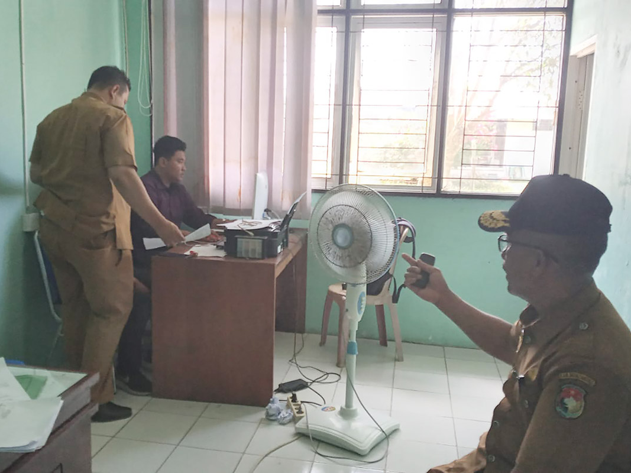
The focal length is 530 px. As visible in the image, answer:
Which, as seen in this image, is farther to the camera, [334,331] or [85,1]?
[334,331]

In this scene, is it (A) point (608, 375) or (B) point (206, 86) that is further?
(B) point (206, 86)

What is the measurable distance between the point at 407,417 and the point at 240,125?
197 centimetres

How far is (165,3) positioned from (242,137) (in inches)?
37.4

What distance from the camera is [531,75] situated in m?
3.24

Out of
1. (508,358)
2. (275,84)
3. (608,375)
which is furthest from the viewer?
(275,84)

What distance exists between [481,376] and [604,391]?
7.50ft

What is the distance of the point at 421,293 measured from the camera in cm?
135

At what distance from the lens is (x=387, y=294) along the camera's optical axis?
3.16 m

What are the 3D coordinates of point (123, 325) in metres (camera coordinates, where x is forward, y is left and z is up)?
(2.41, 0.87, -0.40)

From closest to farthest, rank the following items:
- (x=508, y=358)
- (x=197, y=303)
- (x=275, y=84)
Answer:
(x=508, y=358) < (x=197, y=303) < (x=275, y=84)

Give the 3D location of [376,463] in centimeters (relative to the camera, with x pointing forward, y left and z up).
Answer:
(209, -24, -89)

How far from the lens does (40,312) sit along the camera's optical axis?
2.59 m

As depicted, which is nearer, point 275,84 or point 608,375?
point 608,375

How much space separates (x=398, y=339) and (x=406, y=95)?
1513 mm

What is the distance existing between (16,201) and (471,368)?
8.37 feet

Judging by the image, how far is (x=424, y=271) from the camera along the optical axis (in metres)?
1.36

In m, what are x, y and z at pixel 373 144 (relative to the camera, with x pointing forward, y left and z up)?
(3.42, -0.37, 0.59)

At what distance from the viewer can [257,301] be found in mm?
2472

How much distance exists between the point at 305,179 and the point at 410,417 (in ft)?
5.07

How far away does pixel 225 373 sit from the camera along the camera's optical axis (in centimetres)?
255

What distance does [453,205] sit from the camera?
334cm

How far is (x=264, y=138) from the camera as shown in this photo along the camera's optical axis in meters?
3.32
